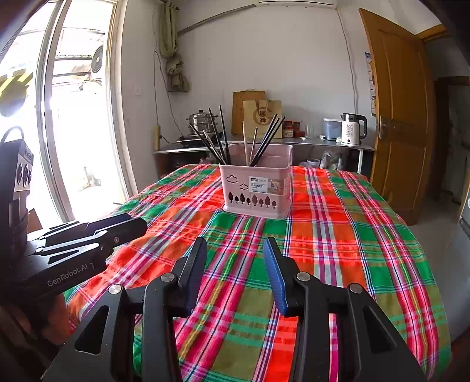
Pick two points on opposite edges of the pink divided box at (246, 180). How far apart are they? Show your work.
Actual size ≈ 14.5 cm
Opposite edges: (221, 179), (290, 182)
Apparent size = sqrt((290 - 221)^2 + (182 - 179)^2) = 69 px
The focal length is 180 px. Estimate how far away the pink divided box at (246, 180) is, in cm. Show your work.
Distance = focal length * actual size / apparent size = 180 * 14.5 / 69 = 37.8 cm
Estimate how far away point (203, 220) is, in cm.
38.5
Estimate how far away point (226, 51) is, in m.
1.383
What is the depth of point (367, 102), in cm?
119.7
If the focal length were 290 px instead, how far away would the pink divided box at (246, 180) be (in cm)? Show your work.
Distance = focal length * actual size / apparent size = 290 * 14.5 / 69 = 60.9 cm
